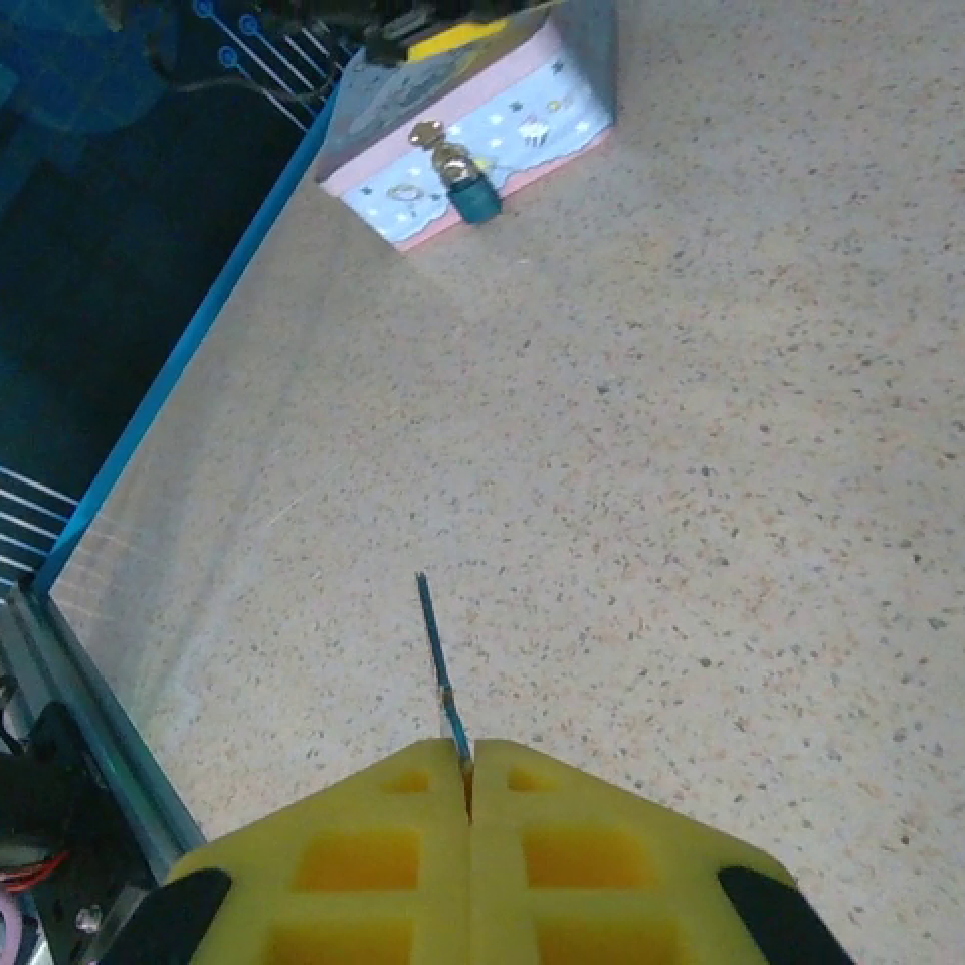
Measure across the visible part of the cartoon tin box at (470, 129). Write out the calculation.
True size ≈ 18.6 cm
Edge pixels: (316, 168), (615, 93)
Apparent size = √((615 - 316)² + (168 - 93)²) = 308 px
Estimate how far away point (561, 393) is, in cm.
37.1
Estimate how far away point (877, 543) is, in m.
0.248
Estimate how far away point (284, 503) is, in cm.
48.5
